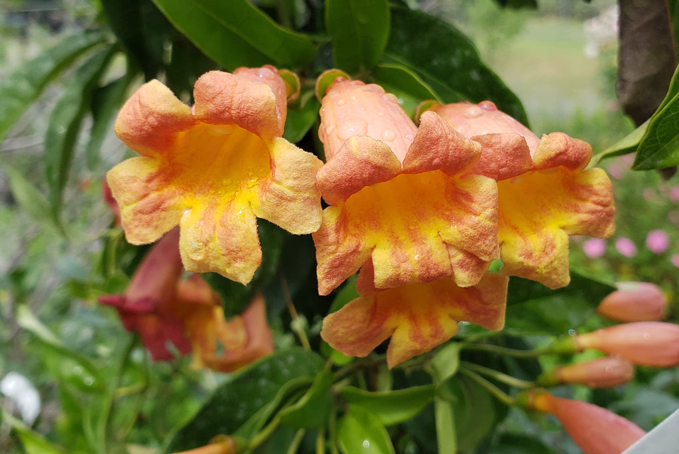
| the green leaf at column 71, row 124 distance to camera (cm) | 19 |
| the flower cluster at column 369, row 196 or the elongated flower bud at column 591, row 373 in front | flower cluster |
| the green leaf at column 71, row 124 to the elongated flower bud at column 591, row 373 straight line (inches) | 7 |
